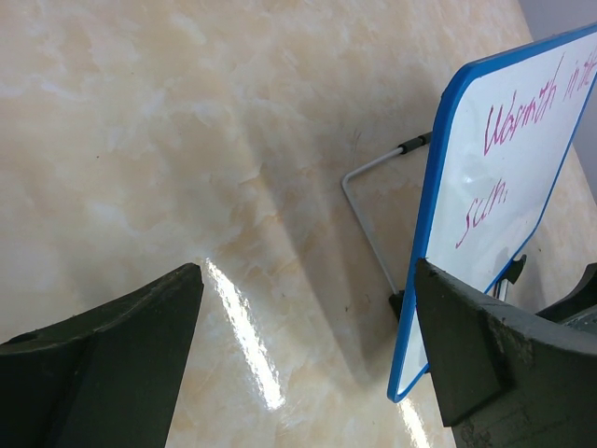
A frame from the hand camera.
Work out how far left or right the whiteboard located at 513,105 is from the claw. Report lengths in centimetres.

right by 10.7

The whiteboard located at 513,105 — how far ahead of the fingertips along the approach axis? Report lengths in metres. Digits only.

0.087

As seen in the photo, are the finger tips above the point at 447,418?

yes

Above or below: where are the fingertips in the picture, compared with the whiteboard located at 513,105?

below

